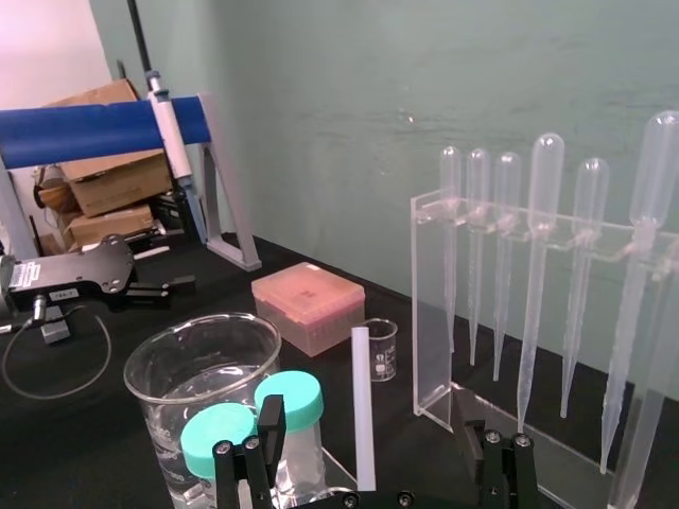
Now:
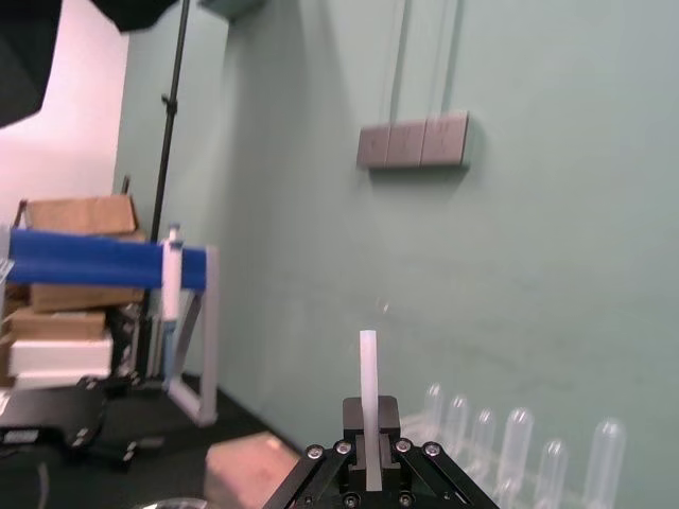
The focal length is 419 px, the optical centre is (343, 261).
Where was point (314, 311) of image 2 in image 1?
[339, 145]
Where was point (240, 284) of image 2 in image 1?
[260, 140]
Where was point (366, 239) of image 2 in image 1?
[374, 46]
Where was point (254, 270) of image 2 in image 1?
[269, 121]
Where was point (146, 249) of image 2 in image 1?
[134, 108]
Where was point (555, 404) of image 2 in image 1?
[609, 174]
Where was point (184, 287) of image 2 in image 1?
[188, 142]
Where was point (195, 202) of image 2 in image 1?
[191, 64]
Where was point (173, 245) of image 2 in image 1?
[158, 95]
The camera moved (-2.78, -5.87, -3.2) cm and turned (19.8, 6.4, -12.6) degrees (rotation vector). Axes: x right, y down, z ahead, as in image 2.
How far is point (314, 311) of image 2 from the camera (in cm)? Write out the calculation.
In image 1: (339, 145)
Lens distortion: small
With the camera's turn undone = (339, 145) rotated by (-19.8, -6.4, 12.6) degrees = (302, 288)
Parallax in y = 288 - 311 = -23 px
Pixels from centre = 288 - 261 = 27 px
Depth = (focal length × move down - pixels from centre × move ahead) / parallax = (419 × (-5.87) - 27 × (-3.2)) / (-23) = (-2459.53 - (-86.4)) / (-23) = -2373.13 / (-23) = 103.2 cm
